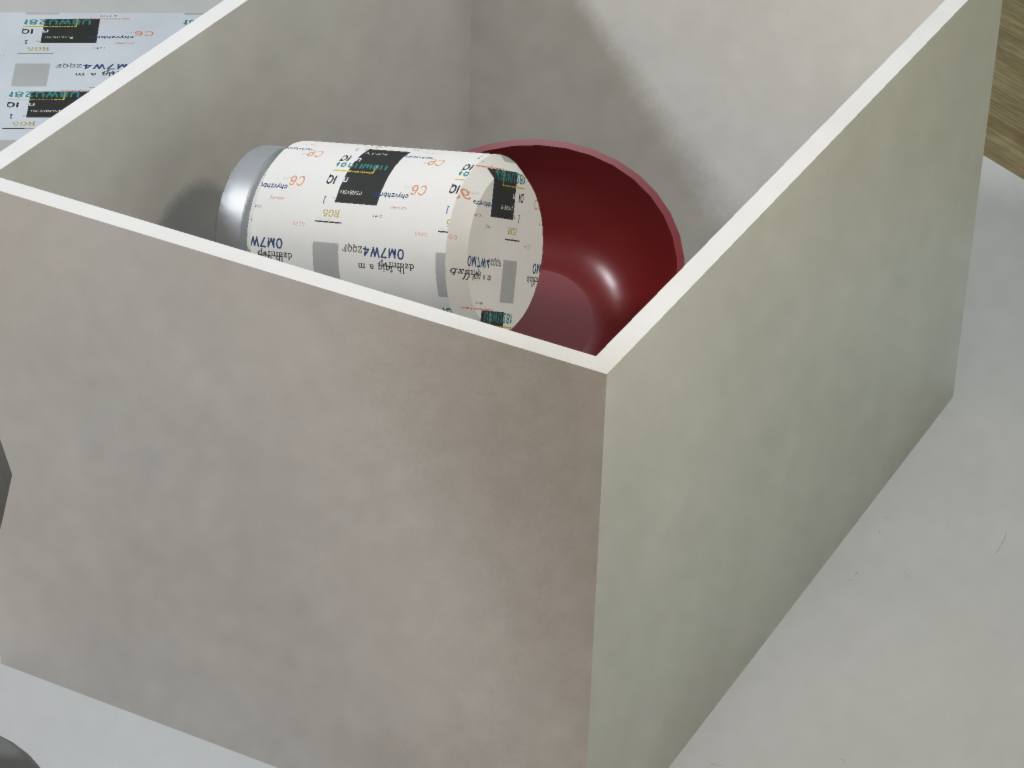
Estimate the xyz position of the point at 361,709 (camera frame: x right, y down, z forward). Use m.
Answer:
(-0.056, 0.121, 1.105)

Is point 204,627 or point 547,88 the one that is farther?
point 547,88

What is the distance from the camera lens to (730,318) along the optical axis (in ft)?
3.507

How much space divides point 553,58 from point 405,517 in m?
0.395

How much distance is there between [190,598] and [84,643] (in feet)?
0.213

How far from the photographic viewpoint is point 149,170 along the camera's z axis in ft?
3.853

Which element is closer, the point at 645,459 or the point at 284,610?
the point at 645,459

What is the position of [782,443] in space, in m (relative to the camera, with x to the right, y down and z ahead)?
(0.106, 0.023, 1.165)

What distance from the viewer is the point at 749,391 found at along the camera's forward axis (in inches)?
43.73

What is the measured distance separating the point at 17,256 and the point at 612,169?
0.866 feet

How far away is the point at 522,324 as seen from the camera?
4.027 feet

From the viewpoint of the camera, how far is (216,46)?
1.194 meters

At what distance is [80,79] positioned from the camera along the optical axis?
1489mm

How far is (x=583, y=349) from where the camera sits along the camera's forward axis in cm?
121.8

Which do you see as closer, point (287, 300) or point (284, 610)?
point (287, 300)

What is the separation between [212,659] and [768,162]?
381 millimetres

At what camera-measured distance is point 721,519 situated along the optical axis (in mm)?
1123

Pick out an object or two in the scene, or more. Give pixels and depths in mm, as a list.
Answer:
- jar (393, 222): 1117 mm
